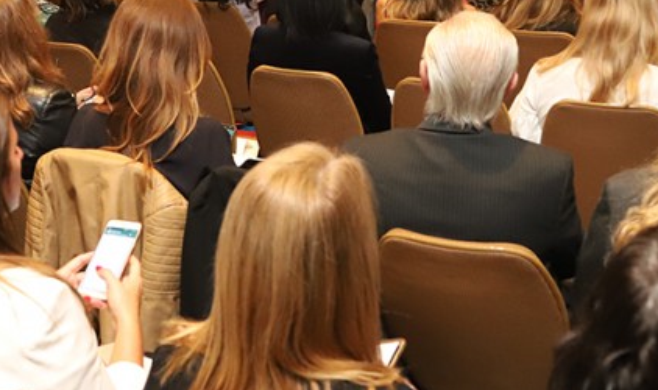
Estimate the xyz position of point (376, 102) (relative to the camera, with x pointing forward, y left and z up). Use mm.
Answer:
(4349, -184, 363)

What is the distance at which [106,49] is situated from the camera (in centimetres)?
296

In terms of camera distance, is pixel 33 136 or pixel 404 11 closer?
pixel 33 136

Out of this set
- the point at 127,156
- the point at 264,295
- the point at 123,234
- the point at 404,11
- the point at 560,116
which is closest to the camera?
the point at 264,295

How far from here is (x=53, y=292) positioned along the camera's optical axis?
75.8 inches

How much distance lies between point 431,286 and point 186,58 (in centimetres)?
97

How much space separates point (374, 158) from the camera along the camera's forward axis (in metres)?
2.77

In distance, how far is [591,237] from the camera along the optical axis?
273 centimetres

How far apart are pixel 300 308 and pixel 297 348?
0.06 metres

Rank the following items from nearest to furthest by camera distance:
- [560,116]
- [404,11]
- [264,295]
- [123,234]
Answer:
[264,295] < [123,234] < [560,116] < [404,11]

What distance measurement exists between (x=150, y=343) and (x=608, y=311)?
5.79 feet

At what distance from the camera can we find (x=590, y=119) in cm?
348

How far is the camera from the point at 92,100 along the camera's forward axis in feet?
10.2

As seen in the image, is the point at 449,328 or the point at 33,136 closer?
the point at 449,328

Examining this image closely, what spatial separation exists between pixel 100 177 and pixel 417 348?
882 millimetres

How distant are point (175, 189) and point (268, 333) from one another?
1.26 m

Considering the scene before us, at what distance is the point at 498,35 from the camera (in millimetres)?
2871

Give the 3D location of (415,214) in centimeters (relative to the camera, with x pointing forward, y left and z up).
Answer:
(274, -21, -5)

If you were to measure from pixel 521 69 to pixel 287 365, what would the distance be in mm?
3361

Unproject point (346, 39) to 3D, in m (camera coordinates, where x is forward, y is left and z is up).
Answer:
(4.26, -0.07, 0.60)

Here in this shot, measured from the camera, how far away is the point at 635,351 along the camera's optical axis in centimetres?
128

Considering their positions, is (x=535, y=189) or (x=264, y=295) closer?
(x=264, y=295)

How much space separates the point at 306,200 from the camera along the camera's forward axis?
5.38 feet
